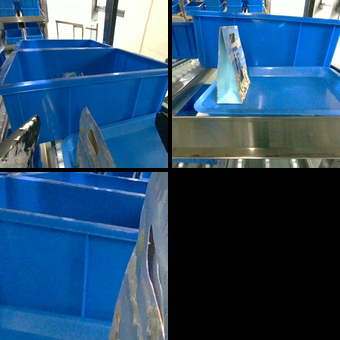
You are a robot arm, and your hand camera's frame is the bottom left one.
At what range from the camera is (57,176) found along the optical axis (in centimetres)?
105.5

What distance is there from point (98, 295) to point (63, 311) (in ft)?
0.218

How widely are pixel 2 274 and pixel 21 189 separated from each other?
0.379 m

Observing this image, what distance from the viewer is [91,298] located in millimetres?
463

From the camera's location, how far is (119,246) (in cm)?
42.4

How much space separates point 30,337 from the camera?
0.479 meters

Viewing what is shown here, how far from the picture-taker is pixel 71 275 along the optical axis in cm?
46.0

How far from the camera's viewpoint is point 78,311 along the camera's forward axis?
1.566 ft

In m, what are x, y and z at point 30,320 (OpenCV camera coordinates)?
(-0.079, 0.098, 0.491)

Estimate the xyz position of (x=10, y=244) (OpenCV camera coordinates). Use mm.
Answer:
(-103, -15, 474)

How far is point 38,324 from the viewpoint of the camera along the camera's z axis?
0.486 meters

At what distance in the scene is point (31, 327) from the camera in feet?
1.606

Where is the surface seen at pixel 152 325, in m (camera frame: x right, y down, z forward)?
(0.026, 0.027, 0.118)

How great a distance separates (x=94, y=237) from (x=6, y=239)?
130mm

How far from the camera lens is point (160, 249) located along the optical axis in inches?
4.68
